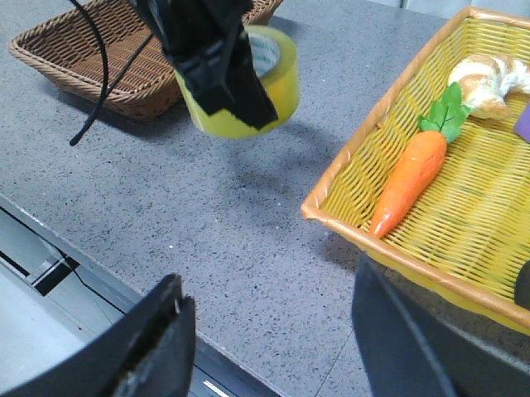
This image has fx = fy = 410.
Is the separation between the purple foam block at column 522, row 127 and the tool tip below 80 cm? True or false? True.
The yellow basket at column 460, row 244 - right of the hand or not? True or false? True.
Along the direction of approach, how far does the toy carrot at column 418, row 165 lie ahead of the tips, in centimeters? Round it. About 27 cm, forward only.
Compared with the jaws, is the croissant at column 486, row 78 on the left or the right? Should be right.
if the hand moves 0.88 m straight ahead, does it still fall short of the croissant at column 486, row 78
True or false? False.
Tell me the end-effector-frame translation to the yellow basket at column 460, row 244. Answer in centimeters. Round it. Using the gripper's own axes, the move from the fingertips to the yellow basket at column 460, row 244 is 17 cm to the right, 10 cm down and 23 cm forward.
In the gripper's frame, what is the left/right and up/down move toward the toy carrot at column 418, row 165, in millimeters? To line the gripper up with the toy carrot at column 418, row 165 in its own frame, it should move 142 mm to the right and 44 mm down.
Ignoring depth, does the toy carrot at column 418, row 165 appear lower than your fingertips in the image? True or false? False.
